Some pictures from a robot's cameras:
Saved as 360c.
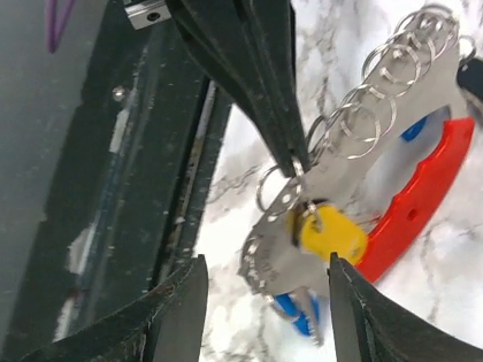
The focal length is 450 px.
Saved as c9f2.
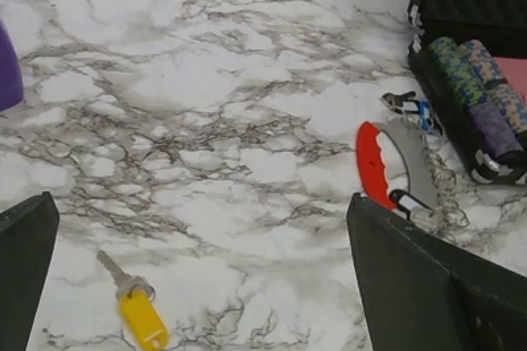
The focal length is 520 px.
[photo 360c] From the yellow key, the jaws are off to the left as seen in the photo.
